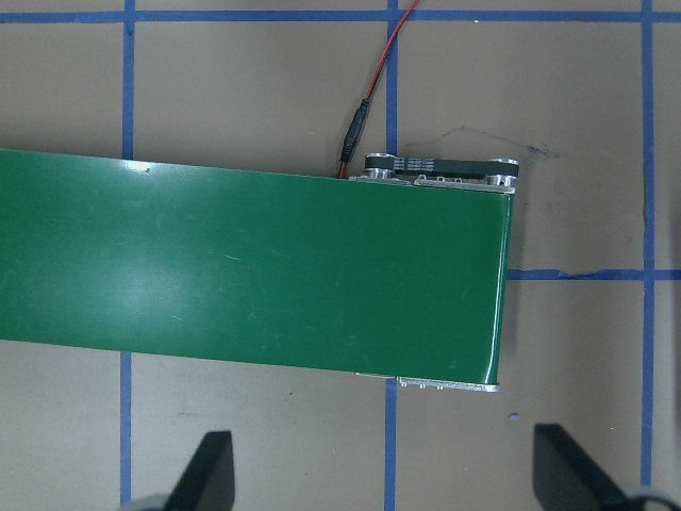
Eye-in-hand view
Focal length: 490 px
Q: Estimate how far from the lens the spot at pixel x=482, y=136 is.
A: 451 mm.
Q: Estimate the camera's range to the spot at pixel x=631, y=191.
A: 452 mm.
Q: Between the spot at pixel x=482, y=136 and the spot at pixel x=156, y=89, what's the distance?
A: 301 mm.
